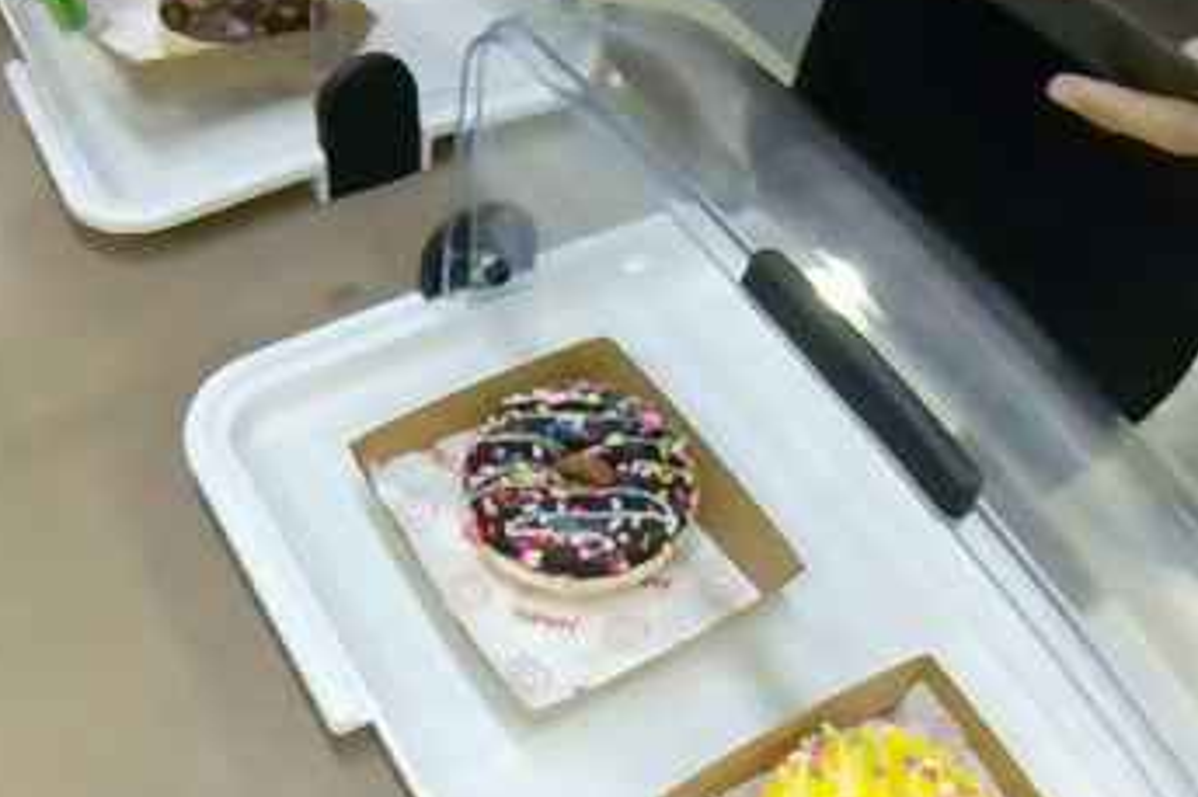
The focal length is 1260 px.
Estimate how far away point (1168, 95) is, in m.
0.35
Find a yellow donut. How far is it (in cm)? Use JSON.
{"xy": [875, 784], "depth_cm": 42.8}
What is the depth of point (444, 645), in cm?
48.5
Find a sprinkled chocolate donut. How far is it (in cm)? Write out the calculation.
Location: (583, 492)
Endpoints: (464, 485), (694, 485)
Size in the image = 694 - 464 = 230 px
Real size ≈ 9.1 cm
Distance from the camera = focal length * real size / size in the image = 1260 * 9.1 / 230 = 49.9 cm
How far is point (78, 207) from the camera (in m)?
0.59
